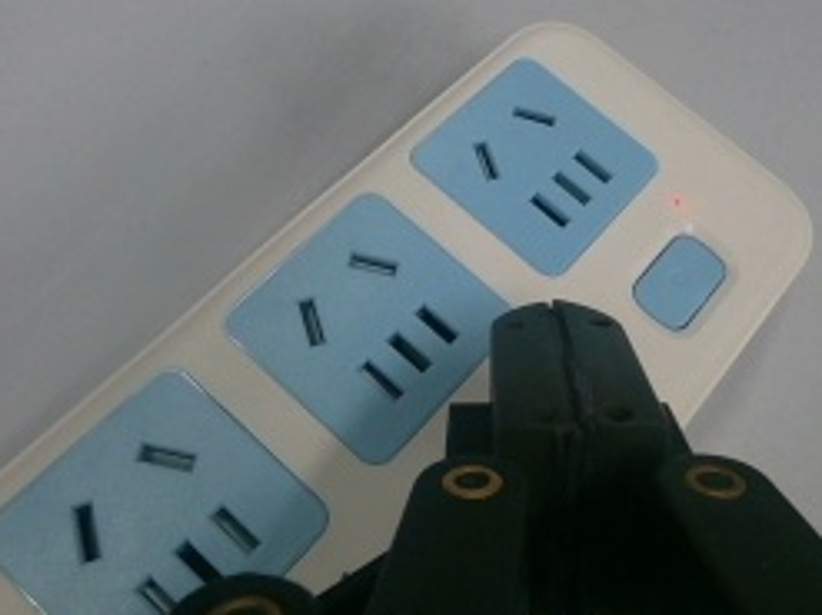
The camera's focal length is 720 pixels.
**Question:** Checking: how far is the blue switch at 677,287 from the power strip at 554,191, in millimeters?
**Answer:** 27

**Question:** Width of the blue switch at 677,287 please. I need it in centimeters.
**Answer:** 1.1

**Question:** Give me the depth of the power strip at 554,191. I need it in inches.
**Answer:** 5.0

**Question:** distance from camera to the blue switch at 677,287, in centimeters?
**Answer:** 12.4

